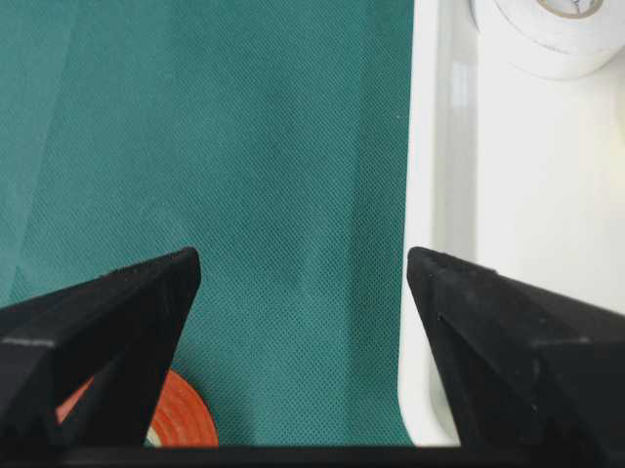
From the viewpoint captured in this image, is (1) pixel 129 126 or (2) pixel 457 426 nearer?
(2) pixel 457 426

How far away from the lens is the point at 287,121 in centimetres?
27.1

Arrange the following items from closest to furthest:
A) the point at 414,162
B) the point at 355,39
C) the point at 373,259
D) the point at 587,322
1. the point at 587,322
2. the point at 414,162
3. the point at 373,259
4. the point at 355,39

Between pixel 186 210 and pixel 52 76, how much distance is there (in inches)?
3.18

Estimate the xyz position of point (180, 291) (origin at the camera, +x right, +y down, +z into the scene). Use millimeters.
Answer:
(-29, 11, 143)

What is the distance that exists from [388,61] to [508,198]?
0.265ft

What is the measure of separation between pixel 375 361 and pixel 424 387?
4.5 centimetres

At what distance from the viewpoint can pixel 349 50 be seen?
0.931 ft

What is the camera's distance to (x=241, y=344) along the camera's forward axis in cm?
24.4

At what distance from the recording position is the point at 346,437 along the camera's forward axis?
9.42 inches

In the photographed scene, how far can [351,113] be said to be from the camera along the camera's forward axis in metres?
0.28

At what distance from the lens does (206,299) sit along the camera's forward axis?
247 millimetres

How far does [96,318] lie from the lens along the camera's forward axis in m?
0.10

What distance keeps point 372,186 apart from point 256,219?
2.02 inches

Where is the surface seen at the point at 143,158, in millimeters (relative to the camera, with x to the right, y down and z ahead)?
(-68, -35, 259)

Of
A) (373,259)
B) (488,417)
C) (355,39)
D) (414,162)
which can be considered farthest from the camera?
(355,39)

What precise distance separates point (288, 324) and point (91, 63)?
0.14 meters

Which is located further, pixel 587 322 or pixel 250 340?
pixel 250 340

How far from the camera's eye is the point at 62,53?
267 mm

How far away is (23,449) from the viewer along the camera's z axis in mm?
80

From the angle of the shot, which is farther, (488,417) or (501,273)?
(501,273)

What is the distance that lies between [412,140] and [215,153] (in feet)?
0.27

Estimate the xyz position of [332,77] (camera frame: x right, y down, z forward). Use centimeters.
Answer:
(1.0, -7.3, 27.9)
